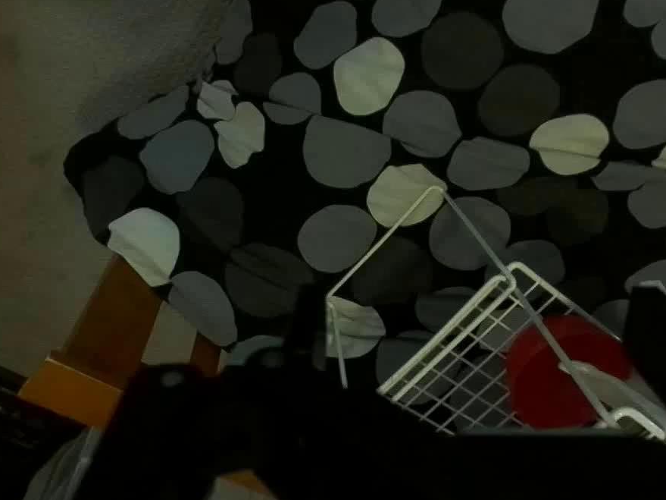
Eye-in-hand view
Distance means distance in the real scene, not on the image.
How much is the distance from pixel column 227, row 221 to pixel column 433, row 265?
24.5 centimeters

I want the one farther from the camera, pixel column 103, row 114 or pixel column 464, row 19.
pixel column 103, row 114

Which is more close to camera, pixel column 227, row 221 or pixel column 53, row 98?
pixel column 227, row 221

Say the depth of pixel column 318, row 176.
61.3 centimeters

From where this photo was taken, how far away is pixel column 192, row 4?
110.9 centimeters

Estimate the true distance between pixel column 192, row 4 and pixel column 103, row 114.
30.7 centimeters

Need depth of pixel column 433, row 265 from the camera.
65.4 centimeters

